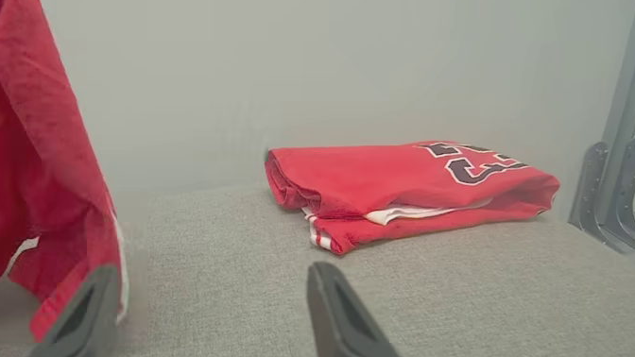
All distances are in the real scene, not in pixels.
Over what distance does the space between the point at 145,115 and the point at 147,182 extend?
115 millimetres

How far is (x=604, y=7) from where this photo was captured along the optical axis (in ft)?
2.80

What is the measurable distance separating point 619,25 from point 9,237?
93.9 cm

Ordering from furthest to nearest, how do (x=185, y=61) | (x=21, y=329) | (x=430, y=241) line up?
(x=185, y=61) → (x=430, y=241) → (x=21, y=329)

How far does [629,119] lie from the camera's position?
0.94 meters

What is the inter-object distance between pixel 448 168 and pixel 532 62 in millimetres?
482

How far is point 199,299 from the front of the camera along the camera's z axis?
11.81 inches

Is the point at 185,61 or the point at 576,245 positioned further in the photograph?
the point at 185,61

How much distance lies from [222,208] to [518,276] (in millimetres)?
250

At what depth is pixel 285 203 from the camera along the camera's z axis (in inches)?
16.88

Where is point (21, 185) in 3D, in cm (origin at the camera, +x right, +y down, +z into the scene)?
(-16.7, 0.2, 23.7)

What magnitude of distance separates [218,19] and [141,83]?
15.0 centimetres

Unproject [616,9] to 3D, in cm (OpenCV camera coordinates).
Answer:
(45.2, -25.6, 86.0)

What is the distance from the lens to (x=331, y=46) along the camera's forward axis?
29.92 inches

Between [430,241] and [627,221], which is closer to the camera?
[430,241]

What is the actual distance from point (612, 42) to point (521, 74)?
0.504 feet

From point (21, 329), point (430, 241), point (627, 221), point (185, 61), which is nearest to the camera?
point (21, 329)

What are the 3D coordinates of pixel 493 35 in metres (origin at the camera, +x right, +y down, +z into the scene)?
(0.261, -0.216, 0.821)

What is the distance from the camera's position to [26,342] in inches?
9.91

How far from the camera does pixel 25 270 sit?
27.2 centimetres

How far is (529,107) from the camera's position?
885 mm

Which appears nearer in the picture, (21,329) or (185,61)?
(21,329)

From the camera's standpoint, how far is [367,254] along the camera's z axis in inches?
14.15
